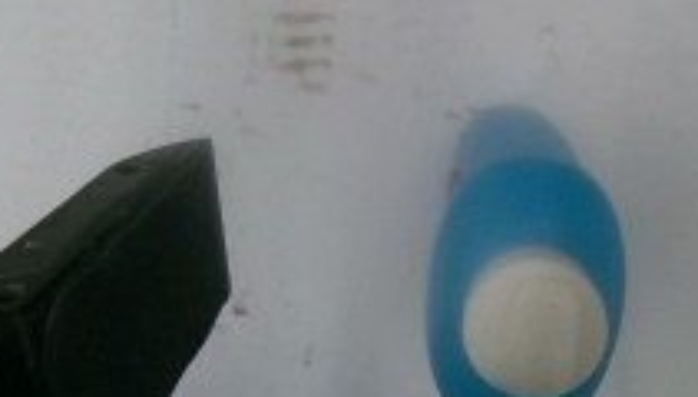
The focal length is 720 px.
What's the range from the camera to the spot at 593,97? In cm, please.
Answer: I'd say 32.5 cm.
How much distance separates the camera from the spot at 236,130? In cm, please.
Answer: I'd say 35.8 cm.
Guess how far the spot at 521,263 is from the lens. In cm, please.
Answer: The spot at 521,263 sits about 15.9 cm away.
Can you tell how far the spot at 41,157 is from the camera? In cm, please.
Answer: Somewhere near 37.8 cm.
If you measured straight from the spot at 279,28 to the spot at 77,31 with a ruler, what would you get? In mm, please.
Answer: Approximately 98 mm.
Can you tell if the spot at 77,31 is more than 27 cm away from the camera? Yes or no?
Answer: yes
